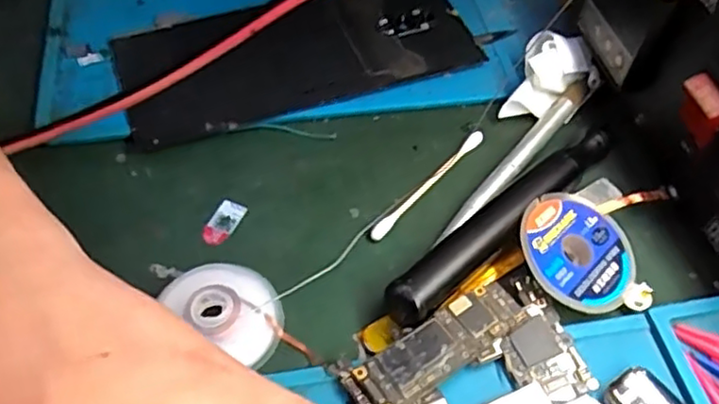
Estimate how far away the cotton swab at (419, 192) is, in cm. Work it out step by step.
Endpoints: (370, 239), (482, 131)
Real size ≈ 6.2 cm
Size in pixels = √((482 − 370)² + (239 − 131)²) = 156 px
Focal length ≈ 670 px
Depth = focal length × real size / size in pixels = 670 × 6.2 / 156 = 26.6 cm
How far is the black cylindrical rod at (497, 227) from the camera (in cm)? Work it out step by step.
Endpoints: (389, 315), (608, 135)
Real size ≈ 10.5 cm
Size in pixels = √((608 − 389)² + (315 − 135)²) = 283 px
Depth = focal length × real size / size in pixels = 670 × 10.5 / 283 = 24.9 cm
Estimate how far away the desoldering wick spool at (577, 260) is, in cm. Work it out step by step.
Endpoints: (576, 194), (576, 310)
Real size ≈ 4.2 cm
Size in pixels = 310 − 194 = 116 px
Depth = focal length × real size / size in pixels = 670 × 4.2 / 116 = 24.3 cm
